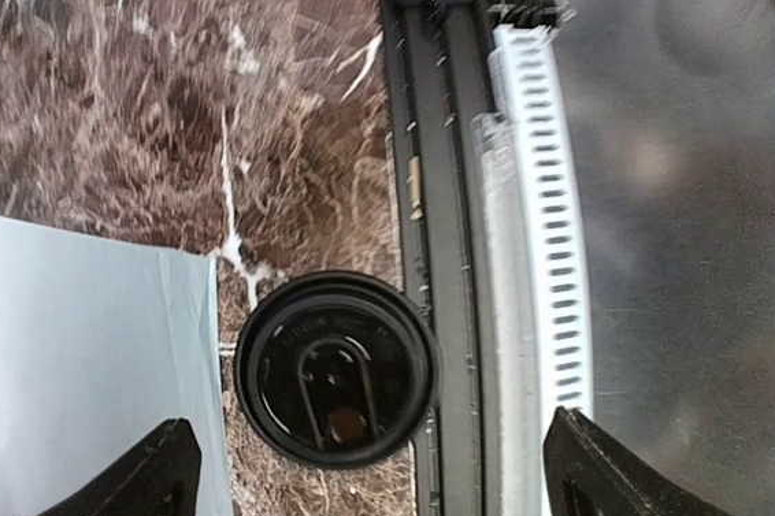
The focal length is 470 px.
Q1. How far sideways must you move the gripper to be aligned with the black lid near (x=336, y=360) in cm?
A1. left by 1.3

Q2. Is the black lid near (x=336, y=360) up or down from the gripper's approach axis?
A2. down

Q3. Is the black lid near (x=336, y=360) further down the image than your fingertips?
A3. no

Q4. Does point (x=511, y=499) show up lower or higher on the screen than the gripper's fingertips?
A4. lower

